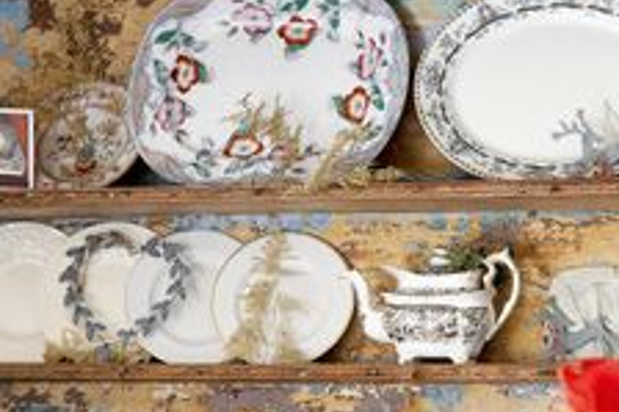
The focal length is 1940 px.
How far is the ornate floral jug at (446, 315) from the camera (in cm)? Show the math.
Edges: (354, 297), (520, 297)
Real span ≈ 28.8 cm
Span in pixels = 520 − 354 = 166 px
Distance = focal length × real span / span in pixels = 1940 × 28.8 / 166 = 336.6 cm
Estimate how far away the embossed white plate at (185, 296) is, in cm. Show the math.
Edges: (182, 231), (182, 364)
Real span ≈ 24.8 cm
Span in pixels = 364 − 231 = 133 px
Distance = focal length × real span / span in pixels = 1940 × 24.8 / 133 = 361.7 cm
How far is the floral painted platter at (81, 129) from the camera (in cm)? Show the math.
Edges: (87, 83), (87, 189)
Real span ≈ 20.0 cm
Span in pixels = 189 − 83 = 106 px
Distance = focal length × real span / span in pixels = 1940 × 20.0 / 106 = 366.0 cm
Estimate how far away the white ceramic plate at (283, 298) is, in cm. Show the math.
Edges: (211, 298), (355, 298)
Real span ≈ 26.4 cm
Span in pixels = 355 − 211 = 144 px
Distance = focal length × real span / span in pixels = 1940 × 26.4 / 144 = 355.7 cm
